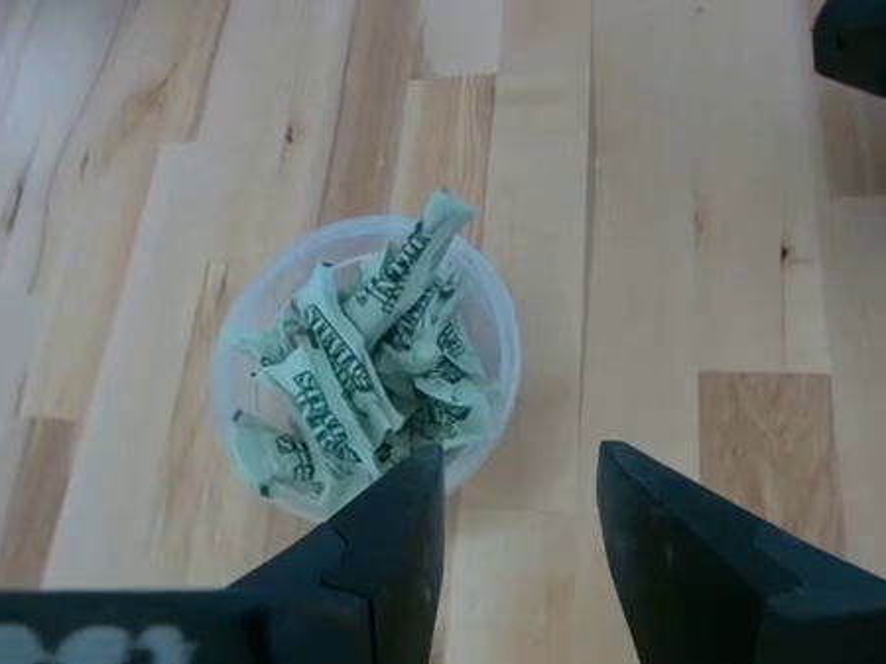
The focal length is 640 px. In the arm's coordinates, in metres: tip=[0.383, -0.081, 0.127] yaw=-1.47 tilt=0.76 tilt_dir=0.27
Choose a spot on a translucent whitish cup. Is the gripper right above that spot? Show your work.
Translucent whitish cup: pixel (349, 239)
Spot straight below the gripper: (557, 556)
Error right in the image ≈ -0.066 m
Error up in the image ≈ 0.103 m
Image right, in the arm's axes = (cos(yaw), sin(yaw)) = (cos(-1.47), sin(-1.47)) = (0.101, -0.995)
Image up, in the arm's axes = (-sin(yaw), cos(yaw)) = (0.995, 0.101)
Move = error right × image right + error up × image up = -0.066 × (0.101, -0.995) + 0.103 × (0.995, 0.101) = (0.096, 0.076) m
Goal = tip + move = (0.383, -0.081) + (0.096, 0.076) = (0.479, -0.005) m
Distance to move = √(0.096² + 0.076²) = 0.122 m
Lined up (within 0.02 m)? 0.122 ≥ 0.02, so no
